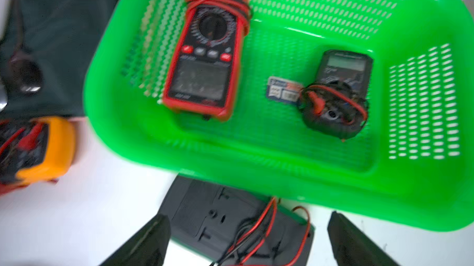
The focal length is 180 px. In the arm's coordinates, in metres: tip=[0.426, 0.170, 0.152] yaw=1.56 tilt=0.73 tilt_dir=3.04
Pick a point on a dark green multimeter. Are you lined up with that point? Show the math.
Dark green multimeter: at (213, 219)
Going straight down, the gripper lands at: (240, 196)
Gap right in the picture: about -0.029 m
Gap up in the picture: about -0.022 m
Picture right, in the arm's axes = (cos(yaw), sin(yaw)) = (cos(1.56), sin(1.56)) = (0.011, 1.000)
Picture up, in the arm's axes = (-sin(yaw), cos(yaw)) = (-1.000, 0.011)
Move = gap right * picture right + gap up * picture up = -0.029 * (0.011, 1.000) + (-0.022) * (-1.000, 0.011) = (0.022, -0.029) m
New position = tip + move = (0.426, 0.170) + (0.022, -0.029) = (0.448, 0.141) m
Length of the move = sqrt(0.022^2 + (-0.029)^2) = 0.036 m
Lined up (within 0.02 m)? 0.036 >= 0.02, so no
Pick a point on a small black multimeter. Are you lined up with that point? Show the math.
Small black multimeter: at (337, 89)
Going straight down, the gripper lands at: (240, 196)
Gap right in the picture: about 0.112 m
Gap up in the picture: about 0.116 m
Picture right, in the arm's axes = (cos(yaw), sin(yaw)) = (cos(1.56), sin(1.56)) = (0.011, 1.000)
Picture up, in the arm's axes = (-sin(yaw), cos(yaw)) = (-1.000, 0.011)
Move = gap right * picture right + gap up * picture up = 0.112 * (0.011, 1.000) + 0.116 * (-1.000, 0.011) = (-0.115, 0.113) m
New position = tip + move = (0.426, 0.170) + (-0.115, 0.113) = (0.311, 0.283) m
Length of the move = sqrt((-0.115)^2 + 0.113^2) = 0.161 m
Lined up (within 0.02 m)? 0.161 >= 0.02, so no
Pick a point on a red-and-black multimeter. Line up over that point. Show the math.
Red-and-black multimeter: at (205, 65)
Going straight down, the gripper lands at: (240, 196)
Gap right in the picture: about -0.045 m
Gap up in the picture: about 0.137 m
Picture right, in the arm's axes = (cos(yaw), sin(yaw)) = (cos(1.56), sin(1.56)) = (0.011, 1.000)
Picture up, in the arm's axes = (-sin(yaw), cos(yaw)) = (-1.000, 0.011)
Move = gap right * picture right + gap up * picture up = -0.045 * (0.011, 1.000) + 0.137 * (-1.000, 0.011) = (-0.137, -0.043) m
New position = tip + move = (0.426, 0.170) + (-0.137, -0.043) = (0.289, 0.127) m
Length of the move = sqrt((-0.137)^2 + (-0.043)^2) = 0.144 m
Lined up to begin with (within 0.02 m)? 0.144 >= 0.02, so no
